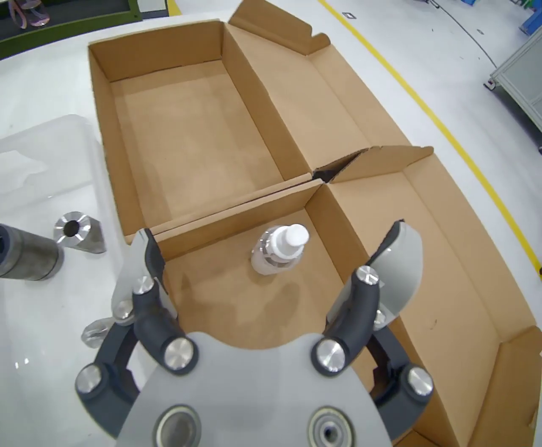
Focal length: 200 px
the spot at (428,241) depth value: 285 millimeters
larger camera distance the spot at (164,50) or the spot at (346,45): the spot at (346,45)
the spot at (194,162) z-depth: 302 millimeters
